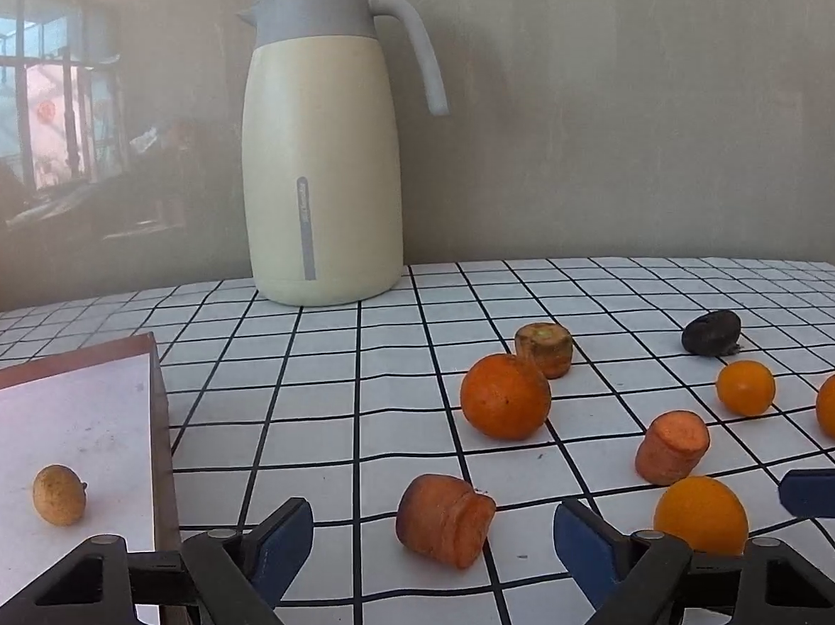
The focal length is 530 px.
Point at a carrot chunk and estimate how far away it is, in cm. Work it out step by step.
Pixel: (445, 519)
Edge pixels: (400, 501), (486, 536)
Apparent span = √((486 − 400)² + (536 − 501)²) = 93 px
True span ≈ 3.1 cm
Distance from the camera = focal length × true span ÷ apparent span = 530 × 3.1 ÷ 93 = 17.7 cm
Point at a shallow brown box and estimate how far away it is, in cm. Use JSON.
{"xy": [9, 452], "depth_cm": 21.8}
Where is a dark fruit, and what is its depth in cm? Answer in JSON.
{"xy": [709, 333], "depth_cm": 30.9}
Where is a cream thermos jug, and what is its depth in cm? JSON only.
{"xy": [325, 147], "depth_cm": 35.8}
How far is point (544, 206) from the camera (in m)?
0.529
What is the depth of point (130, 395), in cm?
25.7
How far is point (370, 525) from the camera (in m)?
0.197
